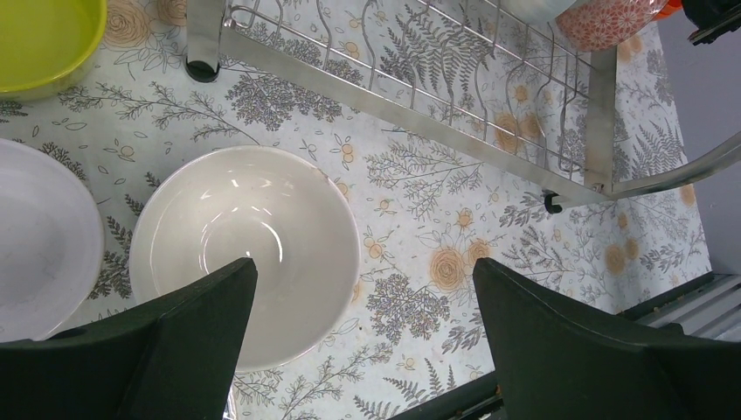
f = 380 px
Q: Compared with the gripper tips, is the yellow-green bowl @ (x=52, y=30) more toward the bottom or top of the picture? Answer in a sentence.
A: The yellow-green bowl @ (x=52, y=30) is closer to the top edge than the gripper tips.
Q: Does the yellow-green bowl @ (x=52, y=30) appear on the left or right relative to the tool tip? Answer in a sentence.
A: To grasp the yellow-green bowl @ (x=52, y=30), the jaws have to slide left.
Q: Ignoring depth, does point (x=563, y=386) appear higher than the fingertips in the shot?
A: No.
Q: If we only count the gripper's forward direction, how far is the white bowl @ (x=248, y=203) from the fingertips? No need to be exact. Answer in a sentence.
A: The approach depth from the fingertips to the white bowl @ (x=248, y=203) is about 0.08 meters.
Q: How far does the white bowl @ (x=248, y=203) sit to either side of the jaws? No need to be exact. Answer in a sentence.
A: The left-right offset of the white bowl @ (x=248, y=203) with respect to the end effector is 0.08 meters left.
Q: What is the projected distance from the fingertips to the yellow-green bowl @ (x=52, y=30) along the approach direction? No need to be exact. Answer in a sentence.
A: The axial distance from the jaws to the yellow-green bowl @ (x=52, y=30) is 0.16 meters.
